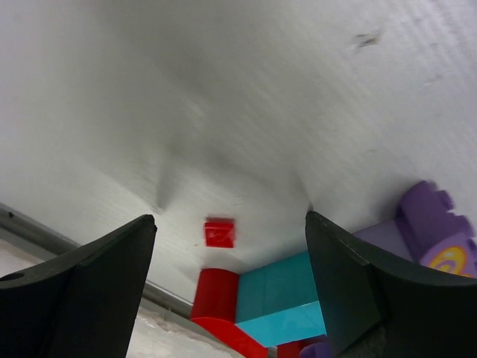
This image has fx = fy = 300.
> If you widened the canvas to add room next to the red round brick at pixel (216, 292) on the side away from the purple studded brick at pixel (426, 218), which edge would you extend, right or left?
left
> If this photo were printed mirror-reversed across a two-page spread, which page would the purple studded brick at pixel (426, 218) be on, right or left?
left
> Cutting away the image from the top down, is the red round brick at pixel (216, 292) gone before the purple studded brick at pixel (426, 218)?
no
